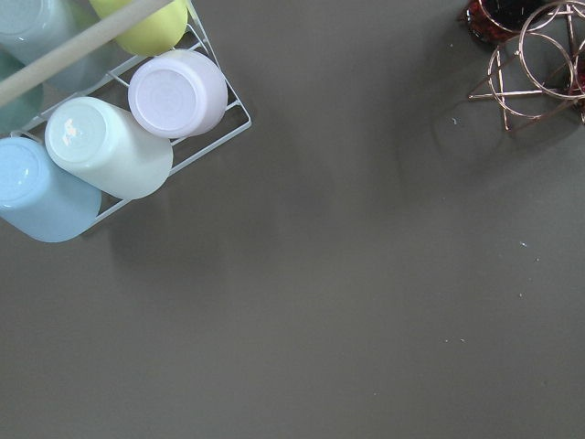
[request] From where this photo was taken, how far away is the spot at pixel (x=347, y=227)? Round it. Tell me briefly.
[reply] Maybe 0.46 metres.
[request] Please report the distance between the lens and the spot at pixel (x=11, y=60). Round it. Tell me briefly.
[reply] 0.34 metres, roughly.
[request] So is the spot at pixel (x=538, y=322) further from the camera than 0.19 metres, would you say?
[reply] yes
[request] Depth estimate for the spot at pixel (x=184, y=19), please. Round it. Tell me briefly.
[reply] The spot at pixel (x=184, y=19) sits about 0.38 metres away.
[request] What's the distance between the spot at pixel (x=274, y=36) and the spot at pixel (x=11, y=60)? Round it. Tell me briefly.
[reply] 0.26 metres or so.
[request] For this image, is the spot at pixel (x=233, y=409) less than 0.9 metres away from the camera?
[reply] yes
